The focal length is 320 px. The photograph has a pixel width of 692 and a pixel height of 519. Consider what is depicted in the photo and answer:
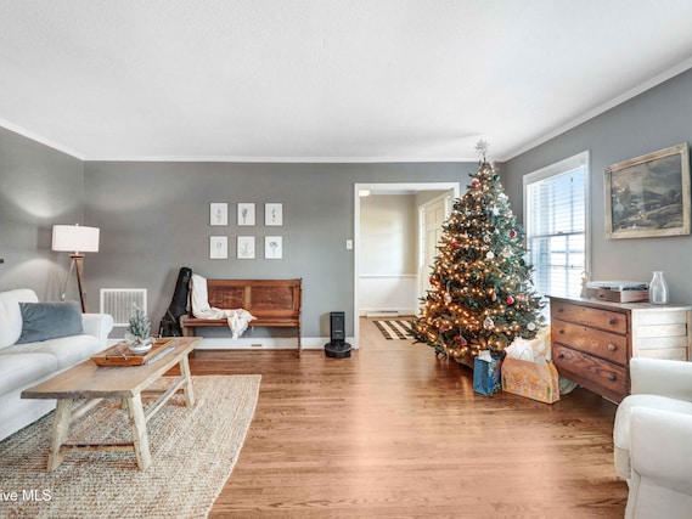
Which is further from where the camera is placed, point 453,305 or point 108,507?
point 453,305

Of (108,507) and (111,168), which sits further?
(111,168)

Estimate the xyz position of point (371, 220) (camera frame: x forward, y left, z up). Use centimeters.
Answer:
(669, -52, 82)

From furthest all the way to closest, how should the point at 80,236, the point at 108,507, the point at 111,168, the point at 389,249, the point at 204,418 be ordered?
the point at 389,249 > the point at 111,168 > the point at 80,236 > the point at 204,418 > the point at 108,507

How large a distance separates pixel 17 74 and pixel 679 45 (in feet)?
14.6

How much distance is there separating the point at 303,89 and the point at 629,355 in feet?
9.62

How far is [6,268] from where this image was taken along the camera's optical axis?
294 cm

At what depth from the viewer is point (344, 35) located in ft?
6.17

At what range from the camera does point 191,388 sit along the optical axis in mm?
2501

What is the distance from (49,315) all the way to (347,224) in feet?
10.7

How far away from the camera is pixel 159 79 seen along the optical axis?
227 centimetres

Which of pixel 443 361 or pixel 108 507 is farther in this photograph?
pixel 443 361

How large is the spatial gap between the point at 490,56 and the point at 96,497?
11.2 feet

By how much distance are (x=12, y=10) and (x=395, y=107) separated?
2529 millimetres

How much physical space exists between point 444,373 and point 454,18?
9.86 ft

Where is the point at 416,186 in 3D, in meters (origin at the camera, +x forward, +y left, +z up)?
(4.35, -0.94, 0.99)

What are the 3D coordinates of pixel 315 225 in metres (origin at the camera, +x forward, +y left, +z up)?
(4.30, 0.43, 0.47)

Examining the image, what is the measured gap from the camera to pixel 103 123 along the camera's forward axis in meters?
3.02

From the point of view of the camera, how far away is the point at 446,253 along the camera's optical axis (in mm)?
3425

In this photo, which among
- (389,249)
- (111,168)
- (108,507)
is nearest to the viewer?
(108,507)

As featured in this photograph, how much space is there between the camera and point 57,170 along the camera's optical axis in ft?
11.7

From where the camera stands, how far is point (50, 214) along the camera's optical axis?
11.3ft

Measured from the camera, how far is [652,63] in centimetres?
228
